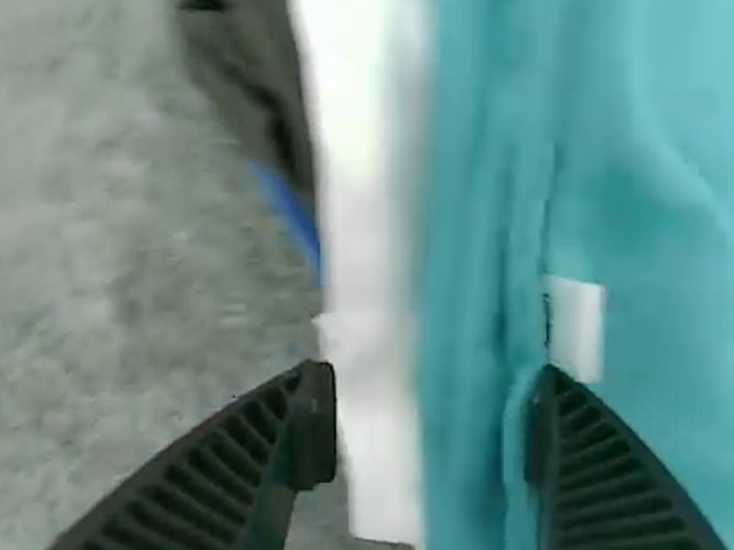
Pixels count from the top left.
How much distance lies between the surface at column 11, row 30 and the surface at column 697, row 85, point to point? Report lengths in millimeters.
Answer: 162
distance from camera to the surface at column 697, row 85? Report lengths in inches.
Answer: 5.6
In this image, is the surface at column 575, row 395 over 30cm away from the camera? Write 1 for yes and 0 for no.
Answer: 0
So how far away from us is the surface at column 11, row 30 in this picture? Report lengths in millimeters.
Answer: 202
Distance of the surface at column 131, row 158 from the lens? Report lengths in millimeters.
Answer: 205
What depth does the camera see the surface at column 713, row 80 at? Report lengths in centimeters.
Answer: 14.2
